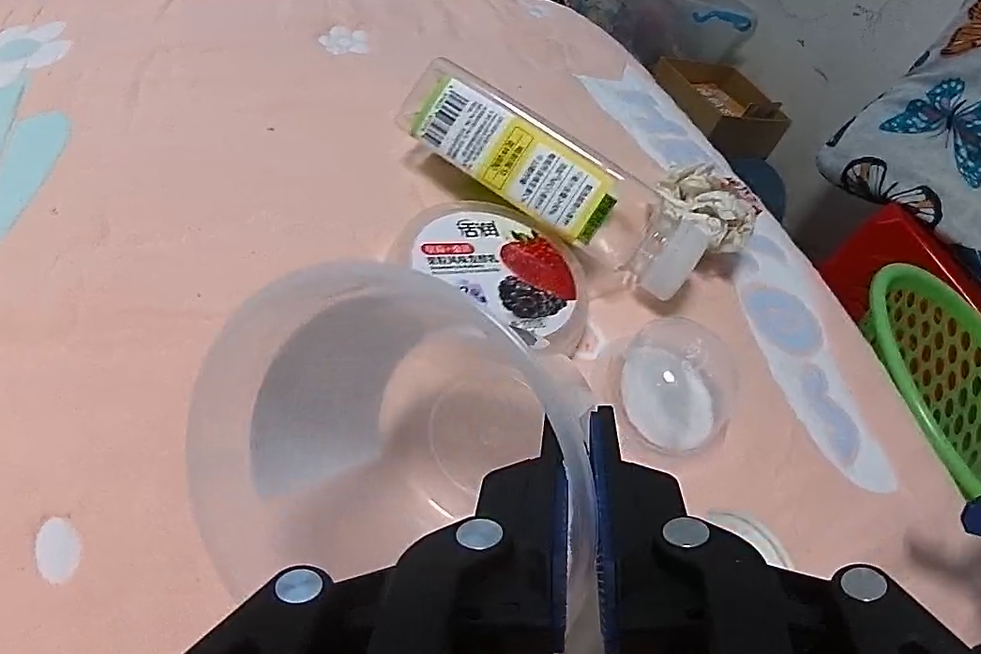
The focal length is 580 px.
The plastic bottle has a width of 4.2 centimetres.
The actual length of the plastic bottle is close to 16.5 centimetres.
As the crow flies, the red stool near 892,237 to the round printed lid near 486,250 is 69.8 centimetres.
From the lens, the plastic bottle is about 26.4 centimetres away.
Comparing the red stool with the round printed lid, the nearer to the camera is the round printed lid.
